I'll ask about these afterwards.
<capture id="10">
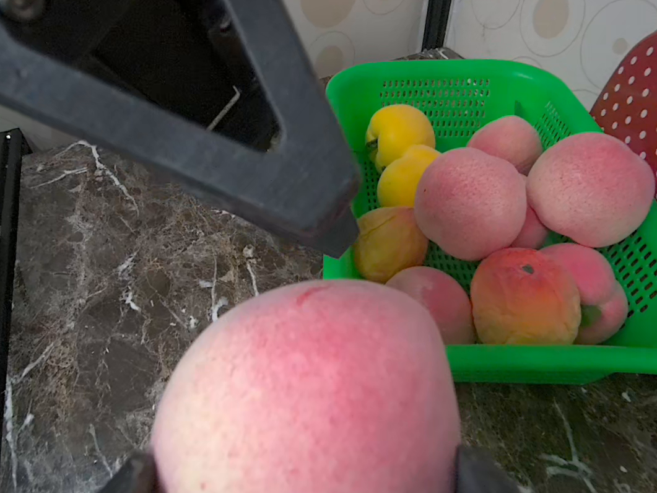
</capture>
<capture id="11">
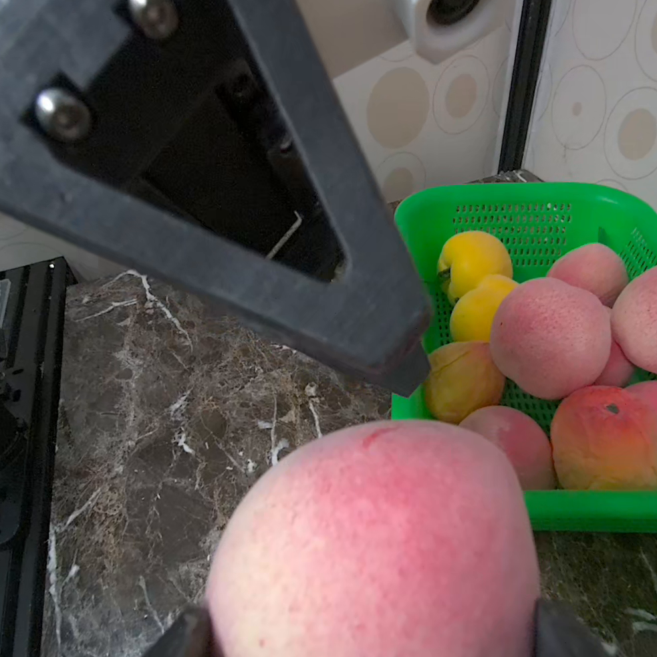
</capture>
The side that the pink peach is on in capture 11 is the right.
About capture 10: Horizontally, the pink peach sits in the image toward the right.
